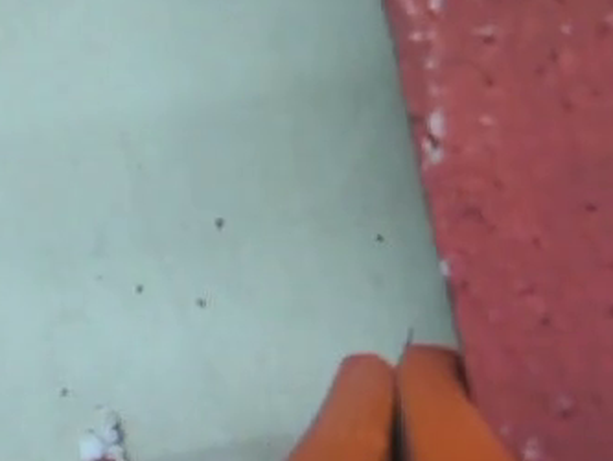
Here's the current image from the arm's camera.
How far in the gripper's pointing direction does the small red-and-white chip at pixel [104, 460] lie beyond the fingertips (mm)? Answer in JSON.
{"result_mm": 24}

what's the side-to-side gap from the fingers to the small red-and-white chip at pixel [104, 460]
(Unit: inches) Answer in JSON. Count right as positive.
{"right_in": -1.9}

